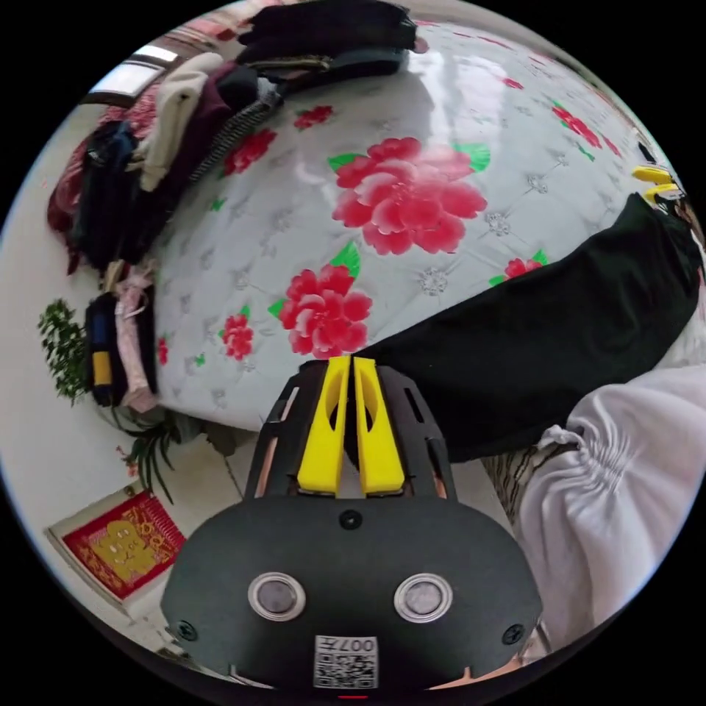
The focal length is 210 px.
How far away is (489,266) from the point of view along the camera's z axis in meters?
0.180

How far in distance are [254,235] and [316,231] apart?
10.9 cm

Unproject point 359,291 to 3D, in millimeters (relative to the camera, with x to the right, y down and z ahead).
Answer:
(5, -77, 226)

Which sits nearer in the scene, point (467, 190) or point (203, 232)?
point (467, 190)

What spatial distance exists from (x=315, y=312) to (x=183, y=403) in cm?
39.6

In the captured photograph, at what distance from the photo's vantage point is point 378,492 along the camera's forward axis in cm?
6.1

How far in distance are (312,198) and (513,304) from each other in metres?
0.277

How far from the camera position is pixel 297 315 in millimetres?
253

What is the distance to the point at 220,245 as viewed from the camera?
277mm

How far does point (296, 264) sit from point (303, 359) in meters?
0.123

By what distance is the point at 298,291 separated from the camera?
248 mm

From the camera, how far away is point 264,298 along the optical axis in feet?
0.867

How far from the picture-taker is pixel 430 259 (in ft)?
0.651

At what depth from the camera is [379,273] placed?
0.711 ft

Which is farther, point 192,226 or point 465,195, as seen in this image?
point 192,226

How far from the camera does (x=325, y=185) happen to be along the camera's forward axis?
0.215m

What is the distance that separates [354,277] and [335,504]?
0.221m

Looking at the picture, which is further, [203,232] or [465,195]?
[203,232]

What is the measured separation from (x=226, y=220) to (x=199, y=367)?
27.0 centimetres

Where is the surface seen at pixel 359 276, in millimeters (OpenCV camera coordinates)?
(4, -94, 224)

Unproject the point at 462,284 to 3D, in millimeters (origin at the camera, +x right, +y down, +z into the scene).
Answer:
(112, -78, 193)
